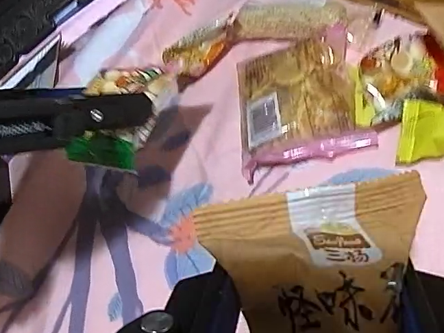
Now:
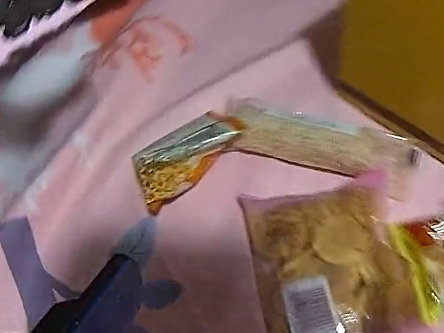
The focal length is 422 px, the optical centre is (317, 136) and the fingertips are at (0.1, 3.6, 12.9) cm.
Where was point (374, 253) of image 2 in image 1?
[318, 74]
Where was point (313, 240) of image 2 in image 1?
[273, 72]
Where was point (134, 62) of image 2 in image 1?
[176, 2]
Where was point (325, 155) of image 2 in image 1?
[300, 25]
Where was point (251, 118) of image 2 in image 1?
[246, 12]
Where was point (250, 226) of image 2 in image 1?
[240, 80]
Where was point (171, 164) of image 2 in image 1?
[187, 49]
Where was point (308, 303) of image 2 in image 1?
[261, 114]
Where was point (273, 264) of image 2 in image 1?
[246, 97]
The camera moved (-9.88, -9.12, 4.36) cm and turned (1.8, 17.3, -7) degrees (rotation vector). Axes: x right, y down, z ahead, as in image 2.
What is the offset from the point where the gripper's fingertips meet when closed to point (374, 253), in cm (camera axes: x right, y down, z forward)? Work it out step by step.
Match in image 1: (318, 74)
Lens distortion: small
Corrected for the turn = (318, 74) rotated by (-1.8, -17.3, 7) degrees = (195, 78)
Parallax in x = 195 − 374 = -179 px
Pixels from centre = 195 − 317 = -122 px
Depth = (focal length × move right − pixels from centre × move ahead) / parallax = (422 × (-9.88) − (-122) × 4.36) / (-179) = (-4169.36 − (-531.92)) / (-179) = -3637.44 / (-179) = 20.3 cm
Right of the camera ≈ 2.9 cm
Down from the camera ≈ 5.8 cm
Offset = (right, down, depth) − fingertips = (2.9, 5.8, 20.3) − (0.1, 3.6, 12.9) = (2.8, 2.2, 7.4) cm
Would the fingertips close on that exact spot? no
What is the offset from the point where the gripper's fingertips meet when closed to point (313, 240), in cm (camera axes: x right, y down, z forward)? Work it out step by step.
Match in image 1: (273, 72)
Lens distortion: small
Corrected for the turn = (273, 72) rotated by (-1.8, -17.3, 7) degrees = (145, 68)
Parallax in y = 68 − 240 = -172 px
Pixels from centre = 68 − 136 = -68 px
Depth = (focal length × move down − pixels from centre × move ahead) / parallax = (422 × (-9.12) − (-68) × 4.36) / (-172) = (-3848.64 − (-296.48)) / (-172) = -3552.16 / (-172) = 20.7 cm
Right of the camera = (x − centre x) × depth / focal length = (313 − 317) × 20.7 / 422 = -0.2 cm
Down from the camera = (y − centre y) × depth / focal length = (240 − 136) × 20.7 / 422 = 5.1 cm
Offset = (right, down, depth) − fingertips = (-0.2, 5.1, 20.7) − (0.1, 3.6, 12.9) = (-0.3, 1.5, 7.8) cm
Would the fingertips close on that exact spot? no
